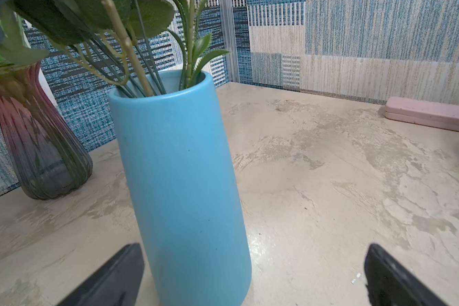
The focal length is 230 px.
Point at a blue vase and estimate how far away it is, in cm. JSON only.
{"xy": [168, 128], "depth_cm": 14.5}
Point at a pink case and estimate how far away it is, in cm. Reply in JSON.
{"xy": [433, 114], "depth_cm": 49.5}
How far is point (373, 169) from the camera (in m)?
0.400
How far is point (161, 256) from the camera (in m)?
0.183
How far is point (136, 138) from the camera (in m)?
0.146
